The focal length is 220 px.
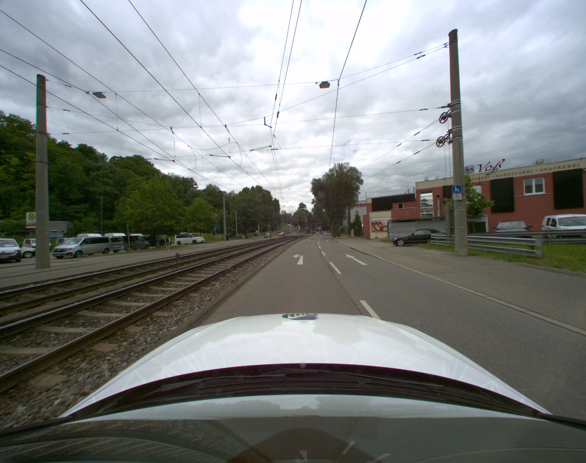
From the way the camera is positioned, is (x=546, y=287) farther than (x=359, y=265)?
No

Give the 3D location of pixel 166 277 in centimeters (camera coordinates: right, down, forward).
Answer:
(-429, 152, 718)

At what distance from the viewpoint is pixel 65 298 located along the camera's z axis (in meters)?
5.15

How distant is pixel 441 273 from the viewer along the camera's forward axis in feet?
24.8

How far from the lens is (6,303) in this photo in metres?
5.28

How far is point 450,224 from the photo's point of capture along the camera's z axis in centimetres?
1156

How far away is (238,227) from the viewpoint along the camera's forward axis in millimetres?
60286

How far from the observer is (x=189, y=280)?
740 cm

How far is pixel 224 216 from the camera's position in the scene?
164 feet

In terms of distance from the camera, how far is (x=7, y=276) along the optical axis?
10.5 metres

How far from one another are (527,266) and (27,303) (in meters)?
14.2

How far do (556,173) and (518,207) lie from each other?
390cm

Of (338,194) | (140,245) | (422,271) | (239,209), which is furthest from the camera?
(239,209)

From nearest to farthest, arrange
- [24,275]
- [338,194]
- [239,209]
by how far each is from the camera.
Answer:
[24,275], [338,194], [239,209]

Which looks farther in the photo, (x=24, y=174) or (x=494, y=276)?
(x=24, y=174)

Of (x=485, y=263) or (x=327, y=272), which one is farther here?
(x=485, y=263)

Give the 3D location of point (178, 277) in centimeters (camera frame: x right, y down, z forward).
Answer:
(-405, 161, 751)

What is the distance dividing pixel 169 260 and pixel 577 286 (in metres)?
15.7

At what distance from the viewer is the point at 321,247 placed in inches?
829

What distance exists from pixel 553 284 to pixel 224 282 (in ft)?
28.1

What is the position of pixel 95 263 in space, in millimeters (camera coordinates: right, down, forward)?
(-13602, 2221, 14795)

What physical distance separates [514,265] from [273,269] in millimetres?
8702

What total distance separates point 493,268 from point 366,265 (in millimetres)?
4246
